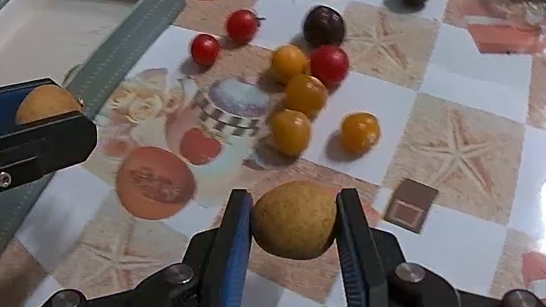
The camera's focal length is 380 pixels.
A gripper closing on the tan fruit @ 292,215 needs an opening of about 2.5 cm.
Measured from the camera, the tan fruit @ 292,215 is 10.6 cm away.
